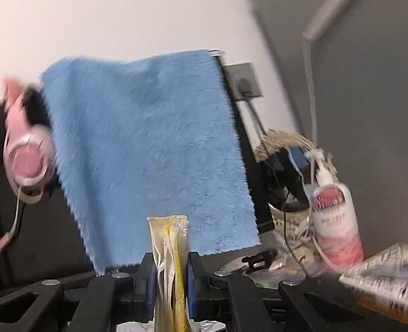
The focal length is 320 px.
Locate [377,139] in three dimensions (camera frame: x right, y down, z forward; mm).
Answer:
(270, -45, 442)

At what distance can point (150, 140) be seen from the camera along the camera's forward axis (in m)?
0.52

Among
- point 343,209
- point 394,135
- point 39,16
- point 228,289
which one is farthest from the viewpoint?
point 39,16

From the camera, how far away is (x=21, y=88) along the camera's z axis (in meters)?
0.44

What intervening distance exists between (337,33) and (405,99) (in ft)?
0.51

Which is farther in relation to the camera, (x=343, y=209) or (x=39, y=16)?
(x=39, y=16)

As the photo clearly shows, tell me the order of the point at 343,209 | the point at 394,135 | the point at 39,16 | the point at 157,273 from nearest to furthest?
the point at 157,273, the point at 394,135, the point at 343,209, the point at 39,16

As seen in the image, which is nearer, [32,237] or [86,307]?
[86,307]

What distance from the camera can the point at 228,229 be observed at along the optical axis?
531mm

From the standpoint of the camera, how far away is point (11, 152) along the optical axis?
424mm

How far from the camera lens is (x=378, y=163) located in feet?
1.48

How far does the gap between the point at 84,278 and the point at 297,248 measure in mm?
394

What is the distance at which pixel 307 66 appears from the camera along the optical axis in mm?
557

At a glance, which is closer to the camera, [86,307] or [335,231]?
[86,307]

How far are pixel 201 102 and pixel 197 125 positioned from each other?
44 mm

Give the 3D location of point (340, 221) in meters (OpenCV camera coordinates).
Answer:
(0.208, 0.080, 0.446)

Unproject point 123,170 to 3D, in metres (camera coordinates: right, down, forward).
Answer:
(-0.129, 0.008, 0.502)

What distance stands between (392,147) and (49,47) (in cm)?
72.1

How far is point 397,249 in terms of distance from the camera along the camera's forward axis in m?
0.39

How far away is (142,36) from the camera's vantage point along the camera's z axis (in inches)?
27.25

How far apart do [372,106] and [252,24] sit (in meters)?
0.44

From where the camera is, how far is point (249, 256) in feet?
1.88

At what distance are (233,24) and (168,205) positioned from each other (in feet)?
1.63
